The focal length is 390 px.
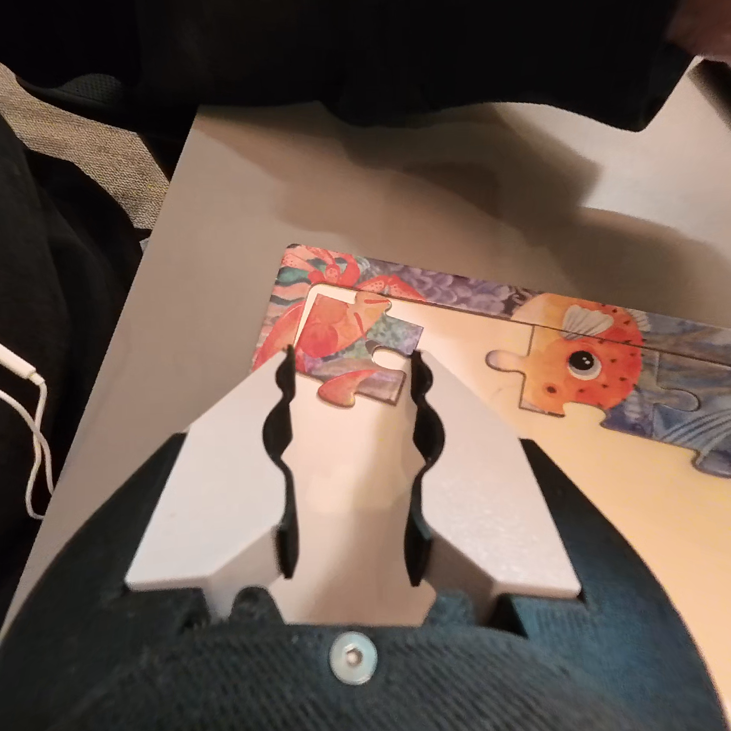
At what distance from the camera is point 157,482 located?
77 mm

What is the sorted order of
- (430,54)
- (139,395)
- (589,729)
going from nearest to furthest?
(589,729) → (430,54) → (139,395)

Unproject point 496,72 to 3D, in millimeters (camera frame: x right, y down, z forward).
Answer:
(42, -93, 134)

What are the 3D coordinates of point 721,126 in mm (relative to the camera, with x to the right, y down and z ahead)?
(153, -102, 180)

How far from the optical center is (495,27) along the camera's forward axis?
0.122 metres

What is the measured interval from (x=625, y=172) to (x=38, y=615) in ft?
0.766

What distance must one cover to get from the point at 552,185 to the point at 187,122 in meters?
0.200

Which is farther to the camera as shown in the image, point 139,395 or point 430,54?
point 139,395

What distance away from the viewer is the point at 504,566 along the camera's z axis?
64 mm

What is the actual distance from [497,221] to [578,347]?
0.063m

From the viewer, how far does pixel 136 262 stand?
24.6 centimetres

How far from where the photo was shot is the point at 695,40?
0.110 metres

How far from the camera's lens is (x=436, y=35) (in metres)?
0.132

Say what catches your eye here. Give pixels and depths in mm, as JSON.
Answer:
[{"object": "tray", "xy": [706, 562], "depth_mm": 134}]

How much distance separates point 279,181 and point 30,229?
9.9 cm

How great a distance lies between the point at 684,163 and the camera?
6.94 inches

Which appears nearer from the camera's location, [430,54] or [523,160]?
[430,54]

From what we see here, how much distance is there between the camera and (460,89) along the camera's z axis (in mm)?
146
